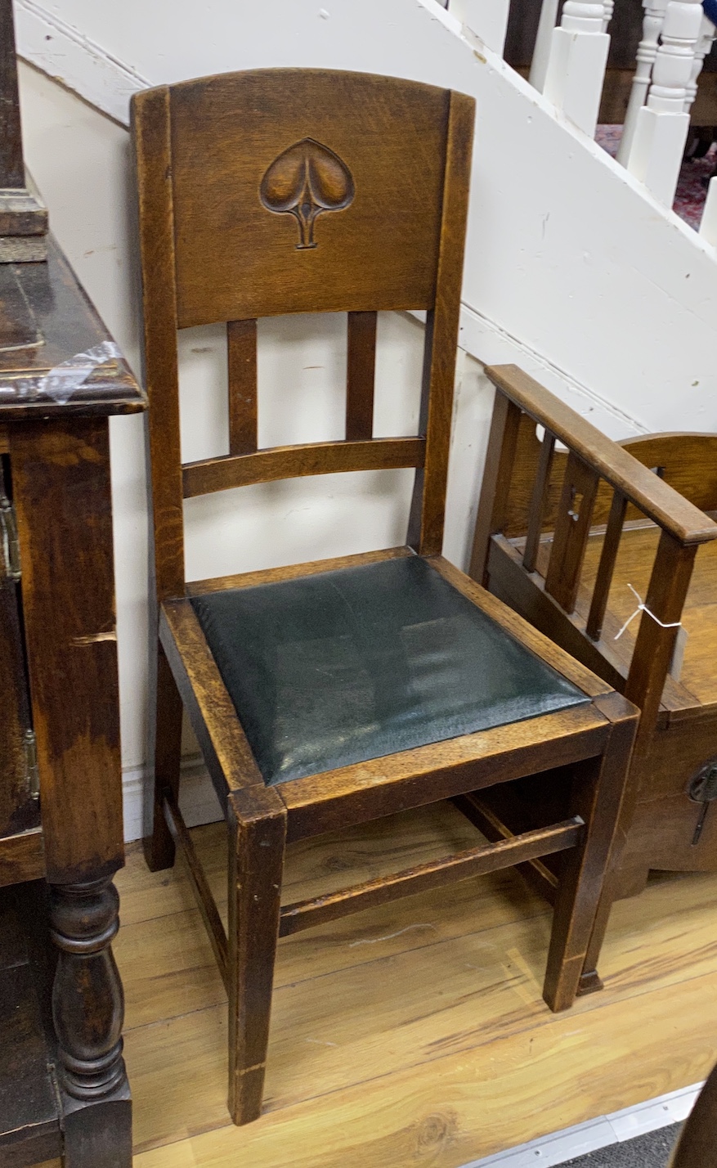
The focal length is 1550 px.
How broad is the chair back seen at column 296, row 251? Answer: Approx. 1.2ft
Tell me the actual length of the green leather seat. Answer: Approx. 1.4ft
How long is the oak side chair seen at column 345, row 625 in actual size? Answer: Approx. 3.9ft
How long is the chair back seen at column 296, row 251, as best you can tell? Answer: Approx. 2.1ft
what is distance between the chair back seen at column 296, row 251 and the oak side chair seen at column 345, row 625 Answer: Approx. 1.5ft
